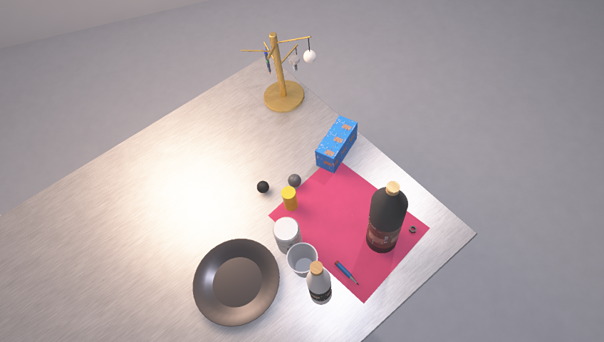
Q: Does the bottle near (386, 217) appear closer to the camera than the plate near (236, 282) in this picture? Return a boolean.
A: True
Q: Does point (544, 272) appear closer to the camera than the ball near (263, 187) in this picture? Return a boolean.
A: False
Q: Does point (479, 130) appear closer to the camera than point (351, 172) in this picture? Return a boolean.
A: False
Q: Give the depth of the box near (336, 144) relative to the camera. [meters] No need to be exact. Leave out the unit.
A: 1.2
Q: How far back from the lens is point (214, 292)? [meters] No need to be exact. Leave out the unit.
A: 1.1
